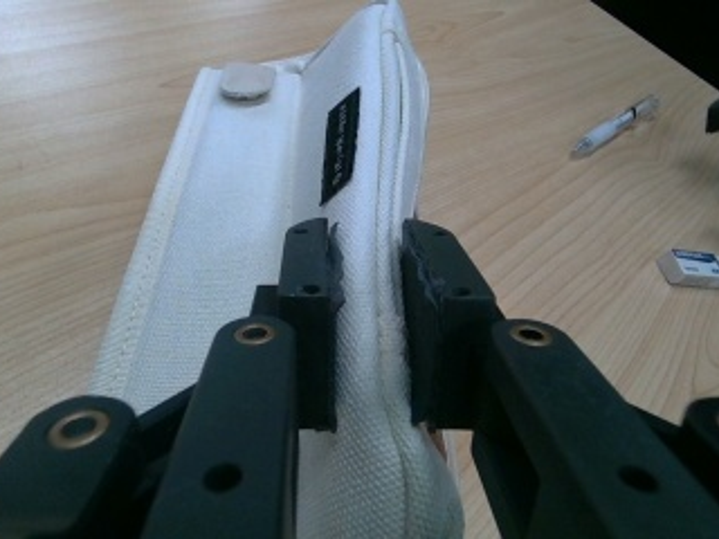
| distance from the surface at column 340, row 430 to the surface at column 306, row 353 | 2 centimetres |
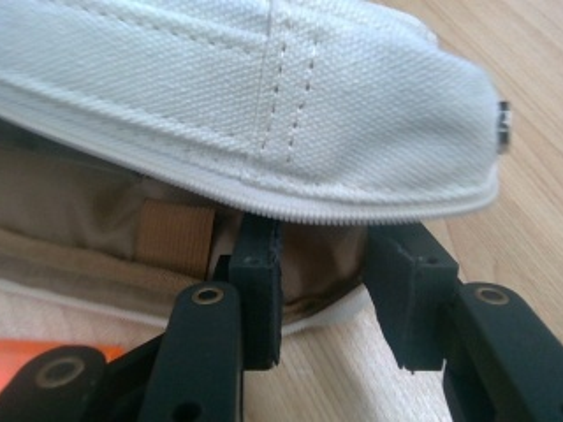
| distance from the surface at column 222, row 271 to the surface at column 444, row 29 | 17 centimetres |
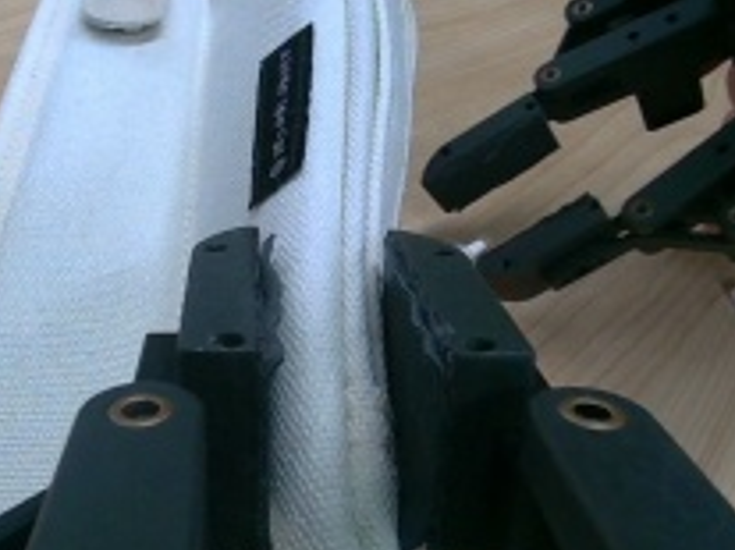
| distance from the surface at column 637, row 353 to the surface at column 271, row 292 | 18 centimetres |
